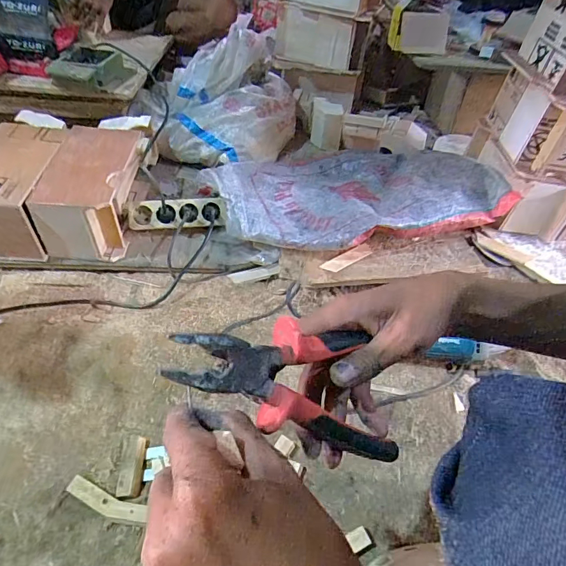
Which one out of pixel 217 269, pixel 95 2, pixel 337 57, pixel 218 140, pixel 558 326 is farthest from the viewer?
pixel 337 57

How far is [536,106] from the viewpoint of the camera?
0.761 metres

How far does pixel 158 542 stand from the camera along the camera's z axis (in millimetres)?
172

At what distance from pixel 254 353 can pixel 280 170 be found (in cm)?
79.2

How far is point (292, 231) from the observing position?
77.6cm

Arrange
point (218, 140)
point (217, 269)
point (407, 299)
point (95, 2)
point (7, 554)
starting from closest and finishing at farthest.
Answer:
point (407, 299) → point (7, 554) → point (217, 269) → point (218, 140) → point (95, 2)

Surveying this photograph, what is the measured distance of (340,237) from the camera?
2.450 feet

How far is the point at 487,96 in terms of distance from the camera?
3.502 feet

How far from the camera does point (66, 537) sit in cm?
51.3

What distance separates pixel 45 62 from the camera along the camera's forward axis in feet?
3.006

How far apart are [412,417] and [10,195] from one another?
2.388 feet

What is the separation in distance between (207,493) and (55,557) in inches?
18.36

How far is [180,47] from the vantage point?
1.213 m

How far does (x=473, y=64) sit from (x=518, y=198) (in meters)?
0.372

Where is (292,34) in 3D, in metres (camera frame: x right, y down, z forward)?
(0.027, -0.684, 1.158)

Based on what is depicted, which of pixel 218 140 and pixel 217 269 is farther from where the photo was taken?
pixel 218 140

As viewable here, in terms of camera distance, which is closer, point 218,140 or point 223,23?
point 218,140

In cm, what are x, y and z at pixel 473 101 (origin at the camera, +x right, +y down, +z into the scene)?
(49.6, -47.5, 110.0)

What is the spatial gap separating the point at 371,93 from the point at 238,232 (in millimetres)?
727

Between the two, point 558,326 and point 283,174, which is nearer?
point 558,326

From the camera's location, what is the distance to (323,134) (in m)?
1.060

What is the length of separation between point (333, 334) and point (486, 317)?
14.4 centimetres

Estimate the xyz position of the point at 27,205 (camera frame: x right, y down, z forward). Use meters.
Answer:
(-0.423, -0.128, 0.698)
